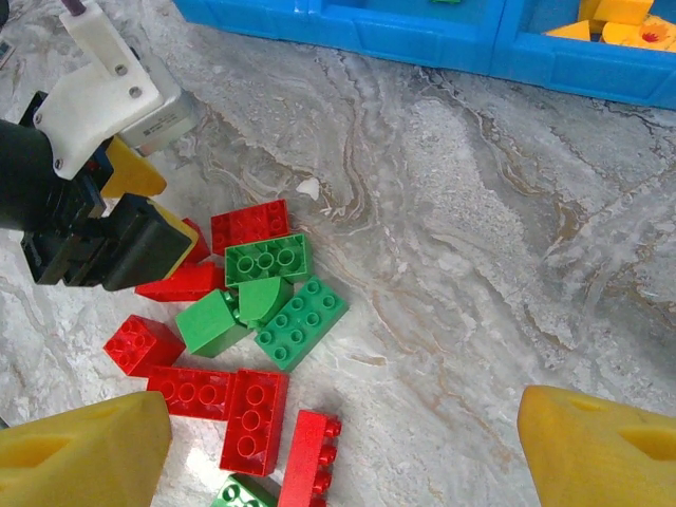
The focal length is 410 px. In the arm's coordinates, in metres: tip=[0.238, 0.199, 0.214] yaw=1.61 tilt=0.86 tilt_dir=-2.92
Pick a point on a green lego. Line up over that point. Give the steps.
Green lego: pixel (311, 314)
Going straight down, the gripper lands at: (405, 421)
Gap right in the image ≈ -0.057 m
Gap up in the image ≈ 0.070 m
Image right, in the arm's axes = (cos(yaw), sin(yaw)) = (cos(1.61), sin(1.61)) = (-0.039, 0.999)
Image up, in the arm's axes = (-sin(yaw), cos(yaw)) = (-0.999, -0.039)
Move = gap right × image right + gap up × image up = -0.057 × (-0.039, 0.999) + 0.070 × (-0.999, -0.039) = (-0.068, -0.060) m
Goal = tip + move = (0.238, 0.199) + (-0.068, -0.060) = (0.170, 0.139) m
Length of the move = √((-0.068)² + (-0.060)²) = 0.091 m
Lined up before the move (within 0.02 m)? 0.091 ≥ 0.02, so no
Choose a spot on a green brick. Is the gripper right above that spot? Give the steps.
Green brick: pixel (285, 258)
Going straight down, the gripper lands at: (405, 421)
Gap right in the image ≈ -0.079 m
Gap up in the image ≈ 0.116 m
Image right, in the arm's axes = (cos(yaw), sin(yaw)) = (cos(1.61), sin(1.61)) = (-0.039, 0.999)
Image up, in the arm's axes = (-sin(yaw), cos(yaw)) = (-0.999, -0.039)
Move = gap right × image right + gap up × image up = -0.079 × (-0.039, 0.999) + 0.116 × (-0.999, -0.039) = (-0.113, -0.083) m
Goal = tip + move = (0.238, 0.199) + (-0.113, -0.083) = (0.125, 0.116) m
Length of the move = √((-0.113)² + (-0.083)²) = 0.140 m
Lined up (within 0.02 m)? 0.140 ≥ 0.02, so no
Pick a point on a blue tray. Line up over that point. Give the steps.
Blue tray: pixel (595, 69)
Going straight down, the gripper lands at: (405, 421)
Gap right in the image ≈ 0.151 m
Gap up in the image ≈ 0.219 m
Image right, in the arm's axes = (cos(yaw), sin(yaw)) = (cos(1.61), sin(1.61)) = (-0.039, 0.999)
Image up, in the arm's axes = (-sin(yaw), cos(yaw)) = (-0.999, -0.039)
Move = gap right × image right + gap up × image up = 0.151 × (-0.039, 0.999) + 0.219 × (-0.999, -0.039) = (-0.225, 0.142) m
Goal = tip + move = (0.238, 0.199) + (-0.225, 0.142) = (0.013, 0.341) m
Length of the move = √((-0.225)² + 0.142²) = 0.266 m
Lined up before the move (within 0.02 m)? 0.266 ≥ 0.02, so no
